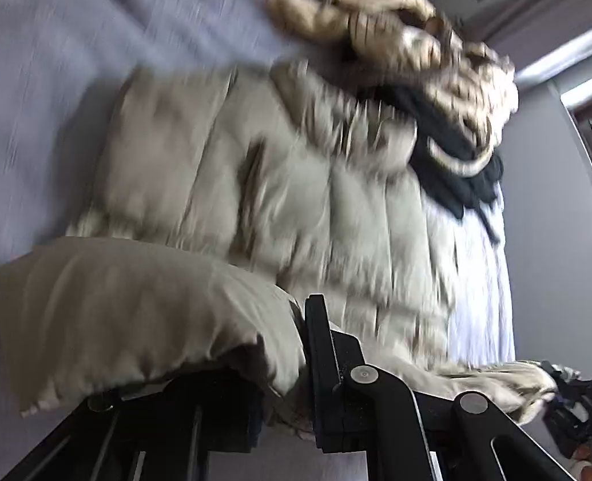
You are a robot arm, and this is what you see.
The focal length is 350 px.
Question: Any idea how far the spot at (61, 348) is from the spot at (142, 364), in millimeters?
Answer: 22 mm

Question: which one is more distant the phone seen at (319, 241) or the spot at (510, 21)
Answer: I can't find the phone in this picture.

Question: which one is more distant the spot at (561, 404) or the spot at (455, 236)
Answer: the spot at (455, 236)

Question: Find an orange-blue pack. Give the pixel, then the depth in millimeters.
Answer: This photo doesn't show any orange-blue pack.

